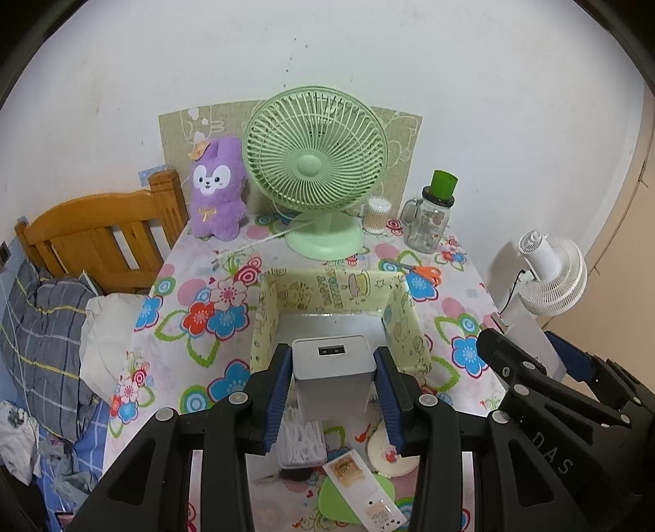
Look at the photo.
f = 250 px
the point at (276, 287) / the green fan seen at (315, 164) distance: 7 in
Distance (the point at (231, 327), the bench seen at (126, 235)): 21 in
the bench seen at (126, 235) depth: 22 in
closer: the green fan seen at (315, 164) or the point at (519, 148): the green fan seen at (315, 164)
